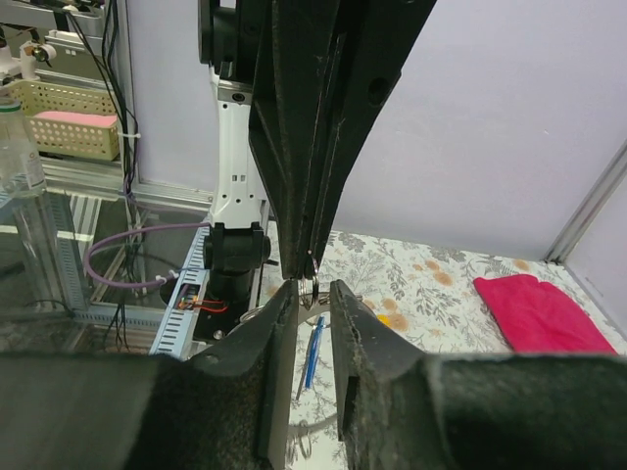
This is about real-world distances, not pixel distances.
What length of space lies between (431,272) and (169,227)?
52.7 cm

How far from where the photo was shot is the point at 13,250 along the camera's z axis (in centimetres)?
61.1

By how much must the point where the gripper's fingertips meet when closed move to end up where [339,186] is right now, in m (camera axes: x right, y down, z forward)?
(0.009, -0.039, 0.000)

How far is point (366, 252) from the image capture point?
2.576ft

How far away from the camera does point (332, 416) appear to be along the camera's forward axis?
484 mm

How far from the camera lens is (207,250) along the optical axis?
51.8 cm

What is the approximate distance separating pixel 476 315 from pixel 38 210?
825mm

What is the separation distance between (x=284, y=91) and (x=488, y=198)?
0.843 meters

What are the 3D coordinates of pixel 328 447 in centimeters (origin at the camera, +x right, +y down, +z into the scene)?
(1.4, 24.7, 45.1)

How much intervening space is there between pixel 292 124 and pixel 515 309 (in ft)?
2.239

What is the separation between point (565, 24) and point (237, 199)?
0.653 m

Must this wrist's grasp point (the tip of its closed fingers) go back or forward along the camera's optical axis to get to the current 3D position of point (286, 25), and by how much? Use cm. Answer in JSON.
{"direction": "back", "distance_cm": 3.0}

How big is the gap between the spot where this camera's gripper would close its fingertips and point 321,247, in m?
0.018

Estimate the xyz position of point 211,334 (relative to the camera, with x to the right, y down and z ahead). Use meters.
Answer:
(-0.149, 0.133, 0.538)

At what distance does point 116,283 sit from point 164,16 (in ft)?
1.471

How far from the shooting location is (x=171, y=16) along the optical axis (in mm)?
637

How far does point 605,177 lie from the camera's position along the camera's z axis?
83.6 centimetres

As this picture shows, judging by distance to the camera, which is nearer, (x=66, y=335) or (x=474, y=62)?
(x=474, y=62)

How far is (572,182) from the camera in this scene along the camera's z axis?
0.852 meters

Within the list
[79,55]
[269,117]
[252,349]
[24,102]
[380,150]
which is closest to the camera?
[252,349]

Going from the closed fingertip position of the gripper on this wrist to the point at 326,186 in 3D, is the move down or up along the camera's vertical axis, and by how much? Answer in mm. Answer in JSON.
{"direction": "up", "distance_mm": 39}

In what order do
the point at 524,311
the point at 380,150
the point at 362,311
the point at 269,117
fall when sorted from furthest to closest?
the point at 380,150
the point at 524,311
the point at 269,117
the point at 362,311

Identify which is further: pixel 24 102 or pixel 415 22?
pixel 24 102

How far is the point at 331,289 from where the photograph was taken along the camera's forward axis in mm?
142

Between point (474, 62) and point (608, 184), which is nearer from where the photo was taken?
point (474, 62)

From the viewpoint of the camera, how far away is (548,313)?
0.696 metres

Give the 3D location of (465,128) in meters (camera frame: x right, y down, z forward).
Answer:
(0.302, -0.225, 0.774)
